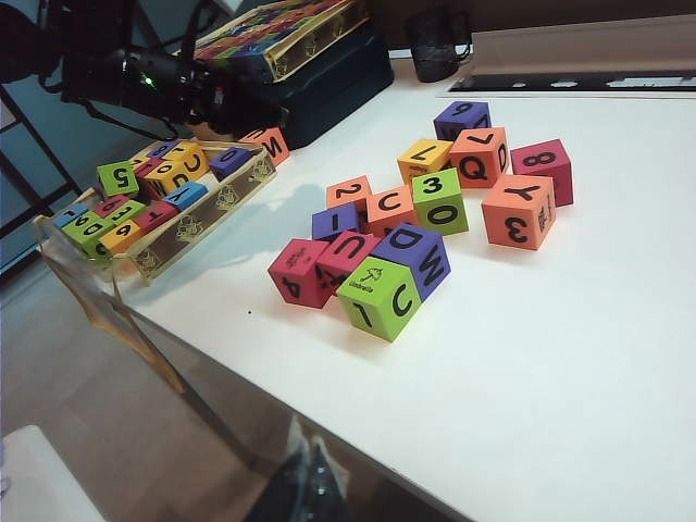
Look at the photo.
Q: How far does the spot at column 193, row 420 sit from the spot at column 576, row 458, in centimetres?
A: 133.8
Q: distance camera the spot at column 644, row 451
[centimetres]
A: 31.3
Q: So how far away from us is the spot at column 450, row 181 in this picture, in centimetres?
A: 52.3
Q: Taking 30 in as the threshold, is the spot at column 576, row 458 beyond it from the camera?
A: No.
